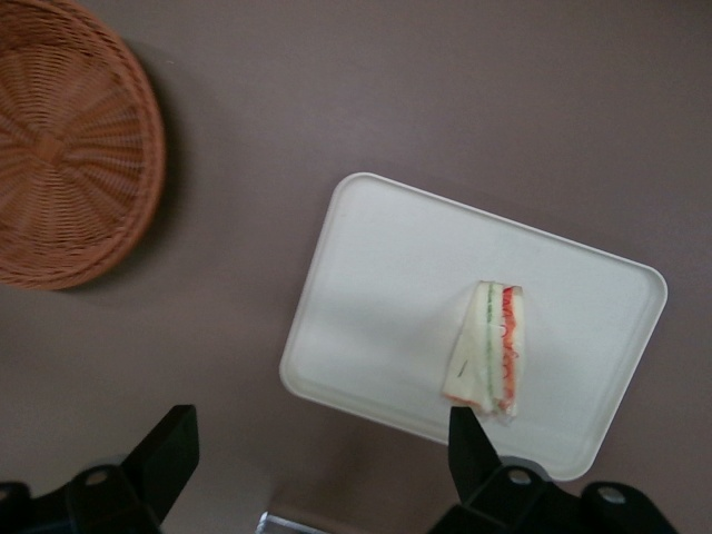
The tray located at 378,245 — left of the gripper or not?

Nope.

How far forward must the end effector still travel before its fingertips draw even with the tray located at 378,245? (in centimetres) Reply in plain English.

For the fingertips to be even with the tray located at 378,245, the arm must advance 32.3 centimetres.

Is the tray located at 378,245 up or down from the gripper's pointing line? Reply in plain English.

In gripper coordinates, the vertical direction toward the tray located at 378,245 is up.

